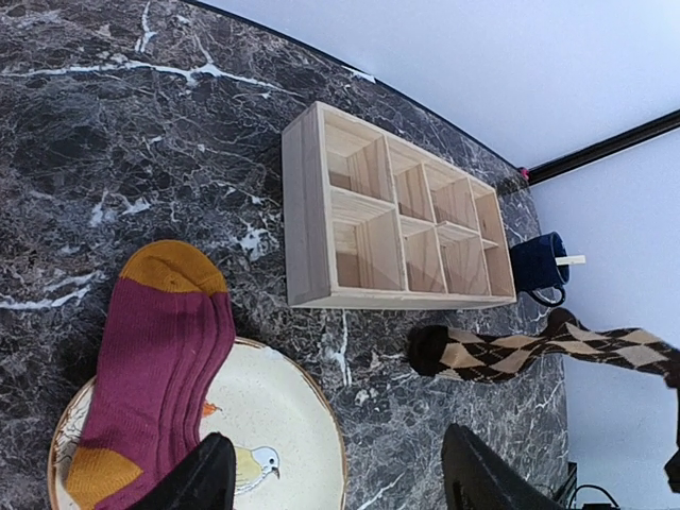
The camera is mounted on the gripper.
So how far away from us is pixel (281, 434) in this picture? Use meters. 0.231m
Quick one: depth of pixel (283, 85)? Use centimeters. 33.6cm
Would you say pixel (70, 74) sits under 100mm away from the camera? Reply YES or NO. NO
